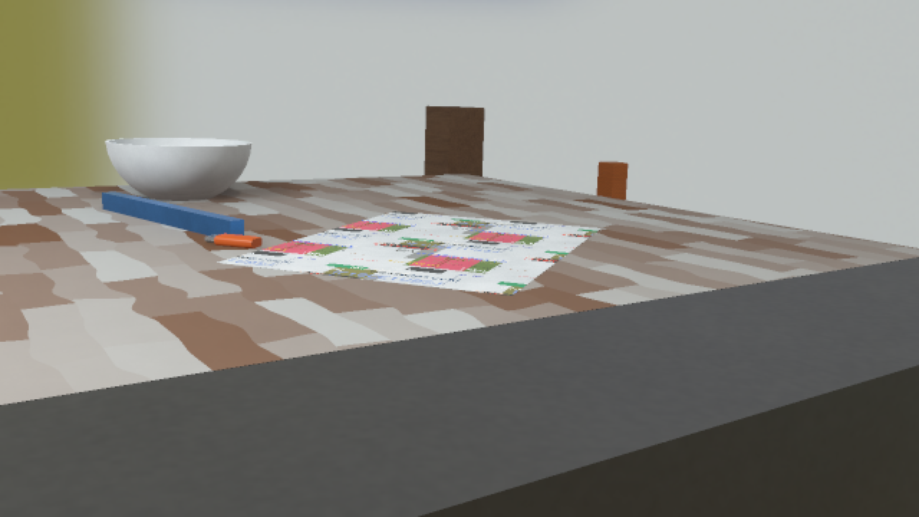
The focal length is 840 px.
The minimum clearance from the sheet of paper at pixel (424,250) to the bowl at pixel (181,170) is 176 mm.
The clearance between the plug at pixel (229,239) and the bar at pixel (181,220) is 6 mm.
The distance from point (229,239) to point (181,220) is 96 mm.
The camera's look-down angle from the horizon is 11 deg.
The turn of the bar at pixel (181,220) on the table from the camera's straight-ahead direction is 48 deg.
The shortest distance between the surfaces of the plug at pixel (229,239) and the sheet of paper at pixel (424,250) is 8 mm.
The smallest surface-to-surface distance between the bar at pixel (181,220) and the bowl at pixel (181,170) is 41 mm.
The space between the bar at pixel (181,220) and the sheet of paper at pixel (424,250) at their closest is 35 mm.
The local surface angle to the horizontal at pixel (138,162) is 71 deg.
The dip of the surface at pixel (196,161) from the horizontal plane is 74 deg.
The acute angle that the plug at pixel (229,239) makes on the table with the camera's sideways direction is 18 deg.
